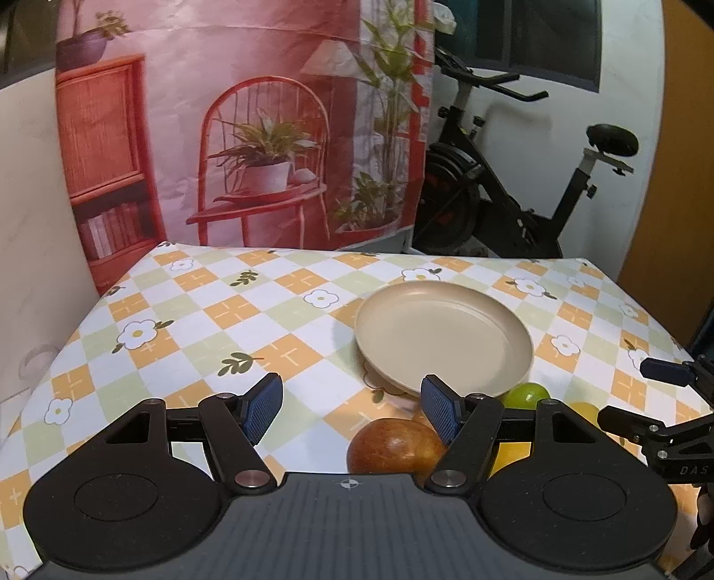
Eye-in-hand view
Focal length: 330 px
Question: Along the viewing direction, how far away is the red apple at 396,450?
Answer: 186 millimeters

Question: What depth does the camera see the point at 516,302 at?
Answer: 434 millimeters

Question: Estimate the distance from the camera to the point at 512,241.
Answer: 1223 millimeters

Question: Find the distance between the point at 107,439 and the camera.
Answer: 66 millimeters

